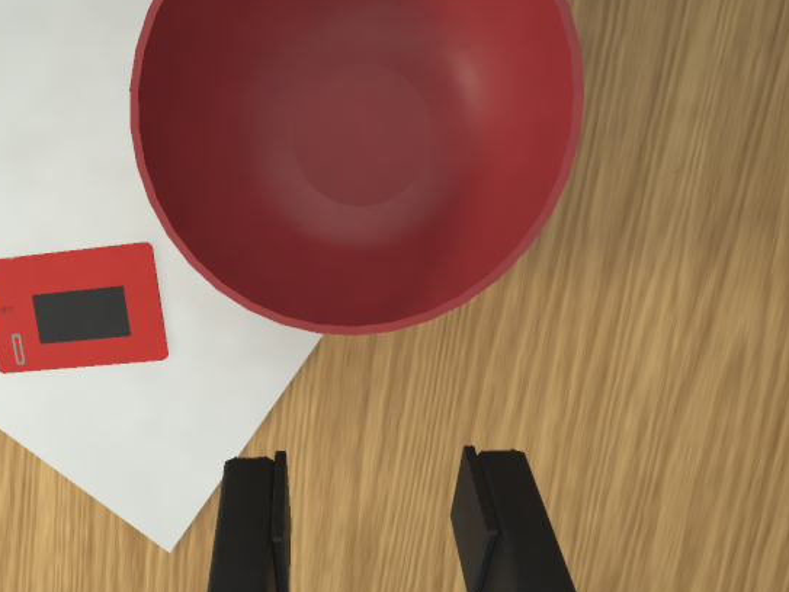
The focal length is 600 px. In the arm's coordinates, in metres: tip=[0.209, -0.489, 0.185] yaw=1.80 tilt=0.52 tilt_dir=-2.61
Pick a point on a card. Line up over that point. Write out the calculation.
Card: at (74, 309)
Going straight down, the gripper lands at: (396, 335)
Gap right in the image ≈ -0.147 m
Gap up in the image ≈ 0.012 m
Image right, in the arm's axes = (cos(yaw), sin(yaw)) = (cos(1.80), sin(1.80)) = (-0.227, 0.974)
Image up, in the arm's axes = (-sin(yaw), cos(yaw)) = (-0.974, -0.227)
Move = gap right * image right + gap up * image up = -0.147 * (-0.227, 0.974) + 0.012 * (-0.974, -0.227) = (0.022, -0.146) m
New position = tip + move = (0.209, -0.489) + (0.022, -0.146) = (0.231, -0.635) m
Distance to move = sqrt(0.022^2 + (-0.146)^2) = 0.148 m
Already lined up (within 0.02 m)? 0.148 >= 0.02, so no
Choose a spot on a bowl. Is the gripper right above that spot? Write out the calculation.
Bowl: at (355, 130)
Going straight down, the gripper lands at: (396, 335)
Gap right in the image ≈ -0.017 m
Gap up in the image ≈ 0.086 m
Image right, in the arm's axes = (cos(yaw), sin(yaw)) = (cos(1.80), sin(1.80)) = (-0.227, 0.974)
Image up, in the arm's axes = (-sin(yaw), cos(yaw)) = (-0.974, -0.227)
Move = gap right * image right + gap up * image up = -0.017 * (-0.227, 0.974) + 0.086 * (-0.974, -0.227) = (-0.080, -0.036) m
New position = tip + move = (0.209, -0.489) + (-0.080, -0.036) = (0.129, -0.525) m
Distance to move = sqrt((-0.080)^2 + (-0.036)^2) = 0.088 m
Lined up (within 0.02 m)? 0.088 >= 0.02, so no
